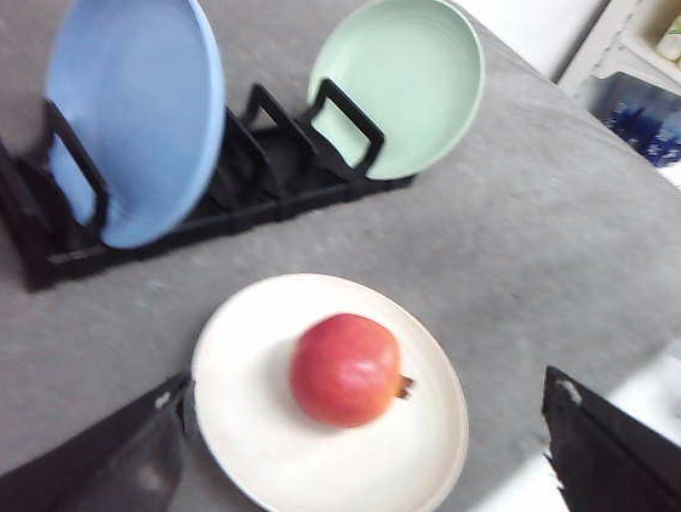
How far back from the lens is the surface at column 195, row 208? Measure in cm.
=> About 48.8 cm
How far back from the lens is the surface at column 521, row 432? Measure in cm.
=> About 46.0 cm
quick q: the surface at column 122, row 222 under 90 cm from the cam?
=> Yes
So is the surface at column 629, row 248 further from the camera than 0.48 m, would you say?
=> Yes
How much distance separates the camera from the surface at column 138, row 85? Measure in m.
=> About 0.440 m
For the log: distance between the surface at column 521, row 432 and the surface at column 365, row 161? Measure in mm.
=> About 300 mm
